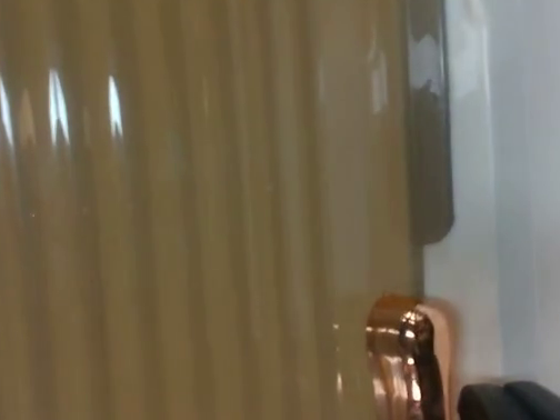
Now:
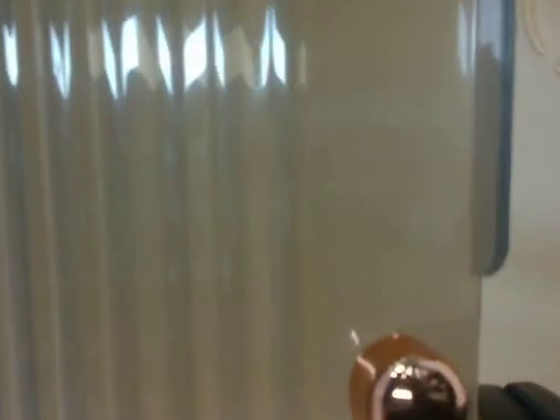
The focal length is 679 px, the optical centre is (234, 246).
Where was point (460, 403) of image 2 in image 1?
on the gripper
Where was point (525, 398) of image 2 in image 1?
on the gripper
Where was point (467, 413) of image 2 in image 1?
on the gripper
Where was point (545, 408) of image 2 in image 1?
on the gripper
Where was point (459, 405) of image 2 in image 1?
on the gripper
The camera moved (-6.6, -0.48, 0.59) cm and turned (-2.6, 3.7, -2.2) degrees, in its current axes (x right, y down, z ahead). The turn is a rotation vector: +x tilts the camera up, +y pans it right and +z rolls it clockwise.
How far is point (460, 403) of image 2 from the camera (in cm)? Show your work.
Match in image 1: it moves with the camera, so can't triangulate
Depth: about 11.5 cm
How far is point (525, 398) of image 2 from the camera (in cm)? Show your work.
Match in image 1: it moves with the camera, so can't triangulate
Depth: about 11.3 cm
